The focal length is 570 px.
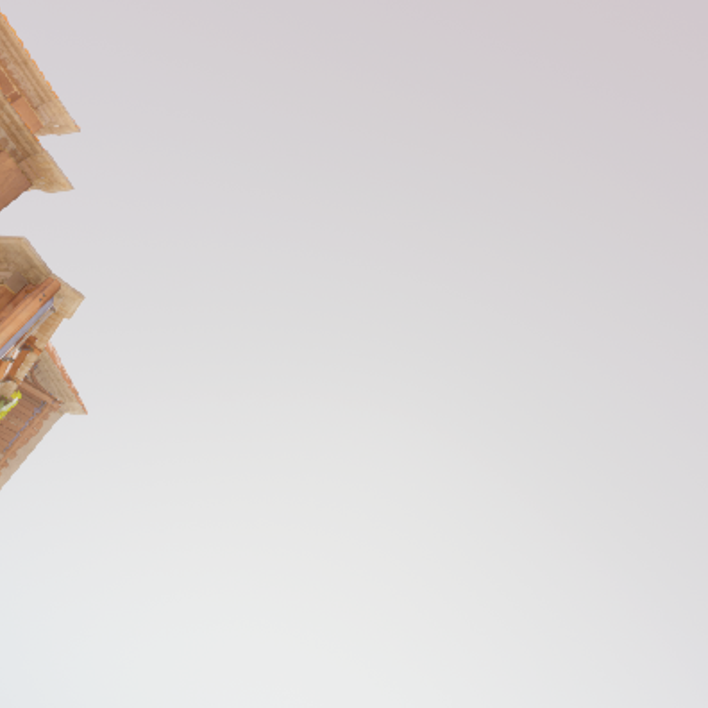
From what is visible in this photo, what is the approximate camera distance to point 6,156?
14056mm

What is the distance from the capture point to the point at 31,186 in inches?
603

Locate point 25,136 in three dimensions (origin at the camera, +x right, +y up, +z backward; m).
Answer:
(-6.97, 4.43, -14.26)

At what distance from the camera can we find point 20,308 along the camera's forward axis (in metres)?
9.85

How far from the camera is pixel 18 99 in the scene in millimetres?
17944

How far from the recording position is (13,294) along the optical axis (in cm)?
1061

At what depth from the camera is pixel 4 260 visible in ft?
35.2

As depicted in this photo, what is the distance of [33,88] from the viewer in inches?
720

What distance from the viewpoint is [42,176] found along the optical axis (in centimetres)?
1476

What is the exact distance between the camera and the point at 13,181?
1414 cm
